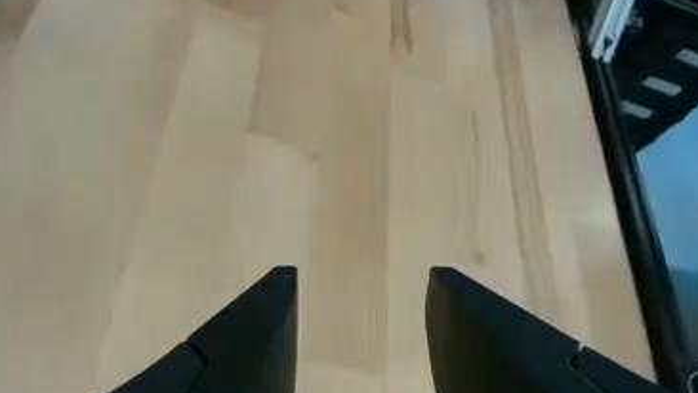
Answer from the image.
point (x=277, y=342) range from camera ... 7.7cm
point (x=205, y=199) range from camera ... 34.5cm
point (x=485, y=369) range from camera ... 8.1cm
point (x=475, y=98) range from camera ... 49.2cm
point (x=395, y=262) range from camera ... 37.6cm
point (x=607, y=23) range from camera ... 59.3cm
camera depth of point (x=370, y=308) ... 35.3cm
